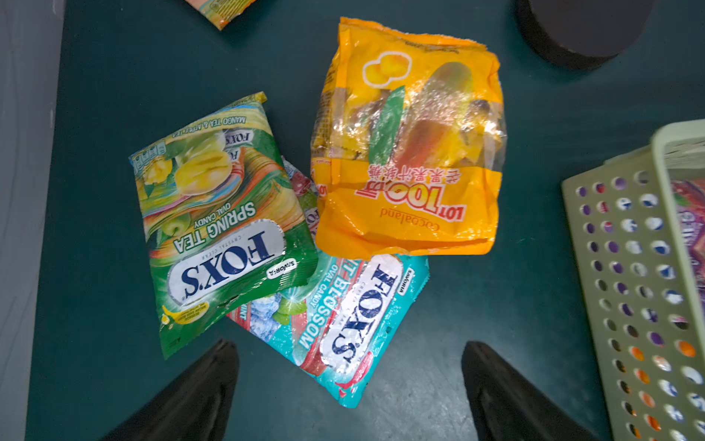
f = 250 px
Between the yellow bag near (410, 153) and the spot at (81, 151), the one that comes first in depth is the yellow bag near (410, 153).
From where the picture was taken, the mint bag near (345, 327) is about 20.1cm away.
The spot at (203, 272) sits 18.8cm from the camera.
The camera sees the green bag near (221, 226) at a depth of 19.1cm.
